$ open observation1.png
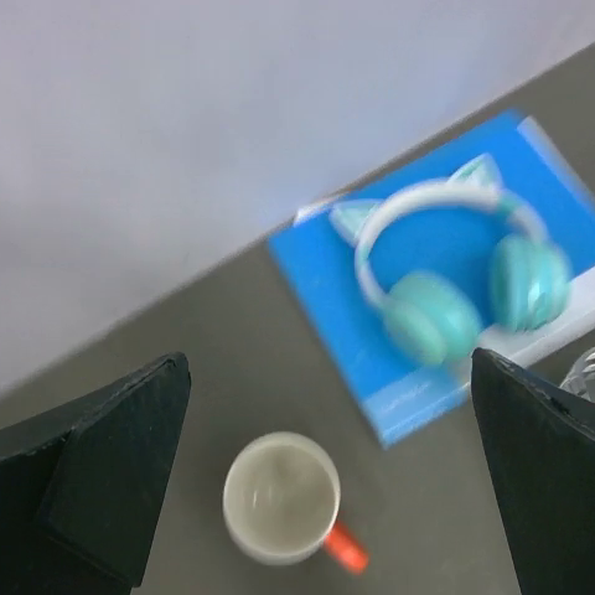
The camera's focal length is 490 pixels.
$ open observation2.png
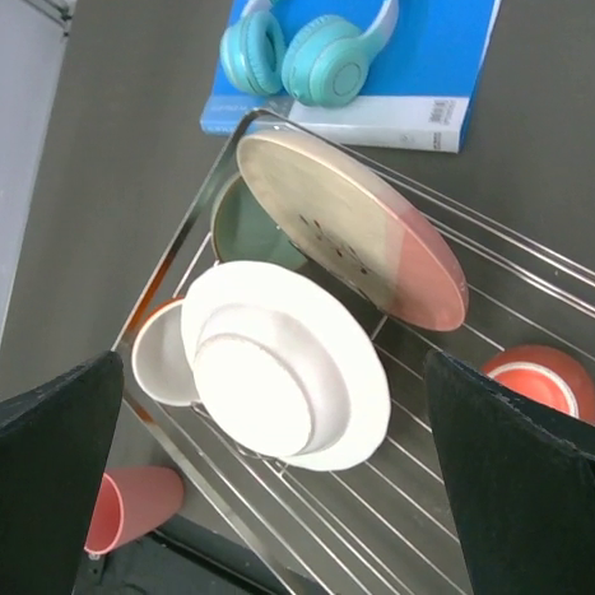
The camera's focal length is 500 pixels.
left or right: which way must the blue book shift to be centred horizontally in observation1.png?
Left.
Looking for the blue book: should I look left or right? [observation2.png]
Right.
